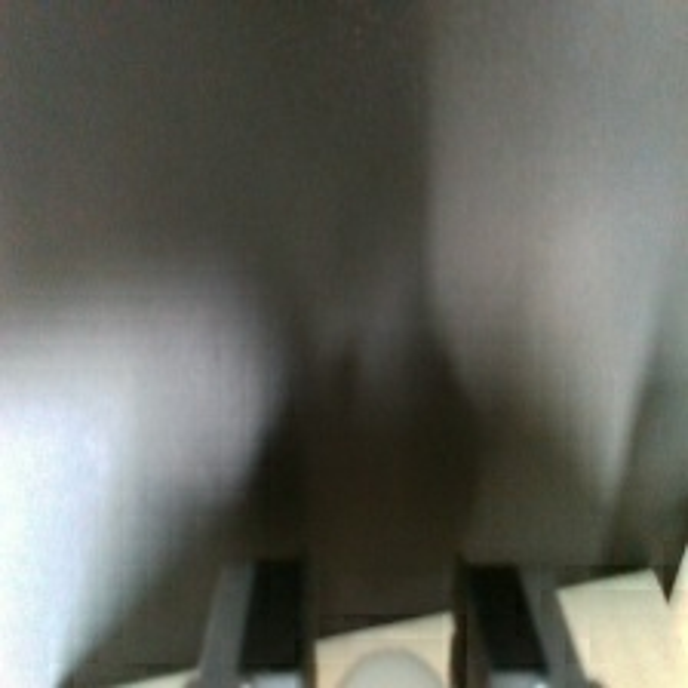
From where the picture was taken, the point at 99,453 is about 74 millimeters away.
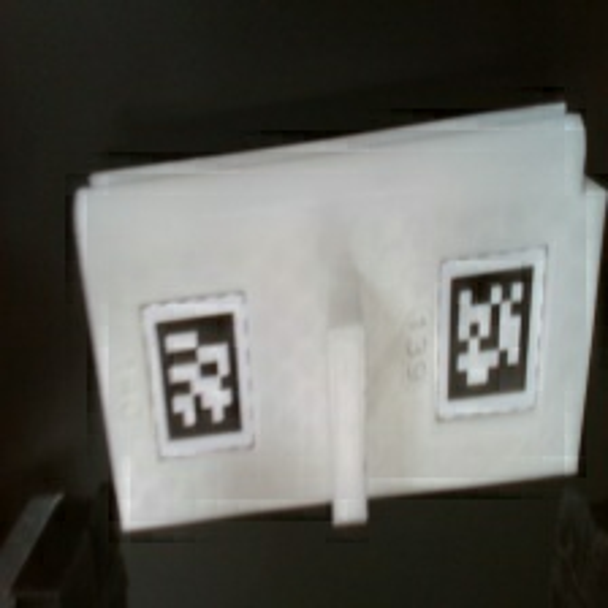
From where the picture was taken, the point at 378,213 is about 104 millimeters away.
